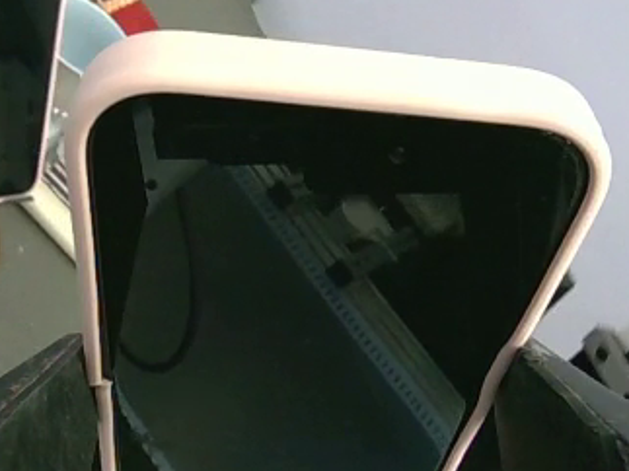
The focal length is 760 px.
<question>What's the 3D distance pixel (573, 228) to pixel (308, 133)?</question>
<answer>42 mm</answer>
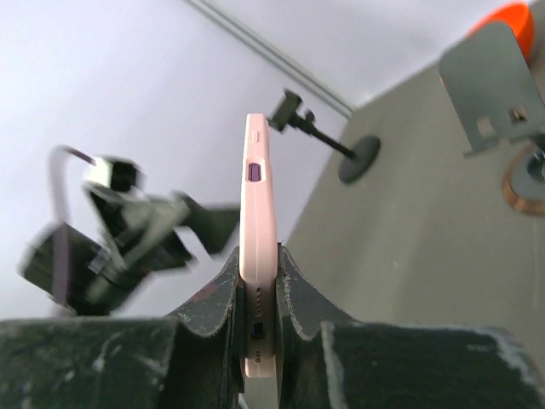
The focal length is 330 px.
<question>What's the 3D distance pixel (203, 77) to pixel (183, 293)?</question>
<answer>522 mm</answer>
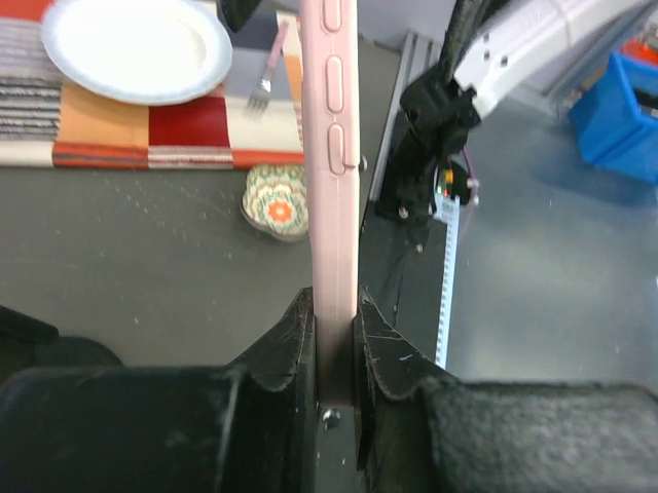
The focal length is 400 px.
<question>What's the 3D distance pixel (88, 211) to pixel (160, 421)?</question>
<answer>453 mm</answer>
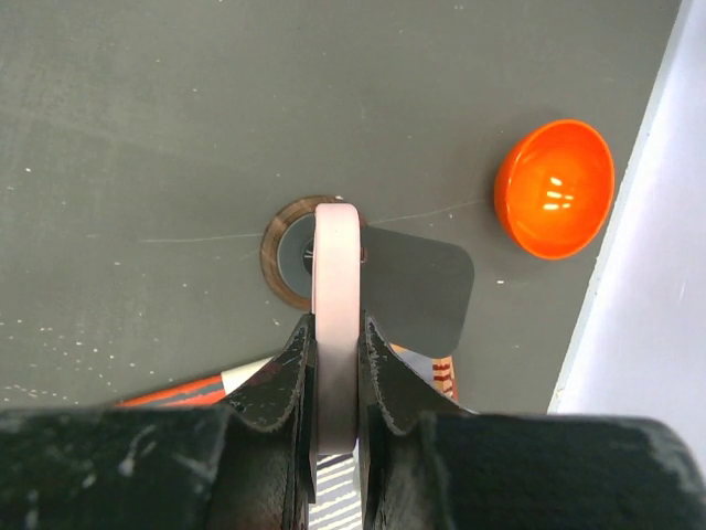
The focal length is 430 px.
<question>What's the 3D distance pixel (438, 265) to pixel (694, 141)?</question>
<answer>358 mm</answer>
